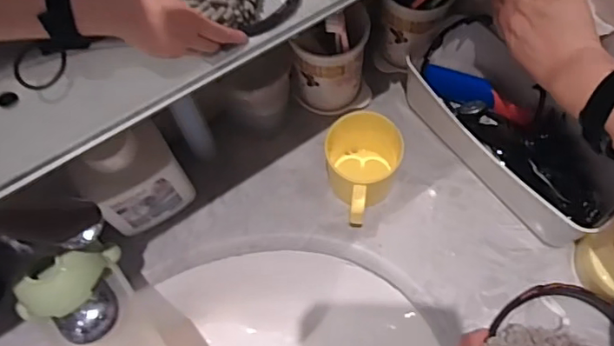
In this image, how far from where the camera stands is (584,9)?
41.0 centimetres

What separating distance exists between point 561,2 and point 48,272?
0.454m

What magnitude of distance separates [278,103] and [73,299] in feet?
0.810

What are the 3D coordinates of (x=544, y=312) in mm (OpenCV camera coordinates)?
(237, 139, 523)

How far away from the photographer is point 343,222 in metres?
0.580

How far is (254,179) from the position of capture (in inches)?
23.64

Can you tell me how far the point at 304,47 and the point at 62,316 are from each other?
30.5 centimetres

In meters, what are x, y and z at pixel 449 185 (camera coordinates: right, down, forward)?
(0.159, 0.014, 0.588)

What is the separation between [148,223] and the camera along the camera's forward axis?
0.569 m

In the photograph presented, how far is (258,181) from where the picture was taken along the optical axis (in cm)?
60.0

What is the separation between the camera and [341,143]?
1.983 feet

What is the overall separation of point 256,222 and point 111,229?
139mm

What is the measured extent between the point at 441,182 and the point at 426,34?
16.2 centimetres

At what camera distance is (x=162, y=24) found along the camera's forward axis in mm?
596

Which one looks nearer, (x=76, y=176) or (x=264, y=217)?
(x=76, y=176)

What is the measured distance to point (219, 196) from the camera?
599mm

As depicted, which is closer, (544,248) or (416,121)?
(544,248)

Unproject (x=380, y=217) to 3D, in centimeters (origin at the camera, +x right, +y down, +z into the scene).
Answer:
(8.1, 4.8, 57.9)

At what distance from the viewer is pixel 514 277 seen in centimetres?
53.9

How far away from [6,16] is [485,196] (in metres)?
0.607

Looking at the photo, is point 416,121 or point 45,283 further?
point 416,121

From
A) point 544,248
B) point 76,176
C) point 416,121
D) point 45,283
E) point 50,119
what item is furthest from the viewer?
point 50,119

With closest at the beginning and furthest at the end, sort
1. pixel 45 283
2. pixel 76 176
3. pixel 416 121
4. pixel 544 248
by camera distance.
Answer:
pixel 45 283
pixel 76 176
pixel 544 248
pixel 416 121
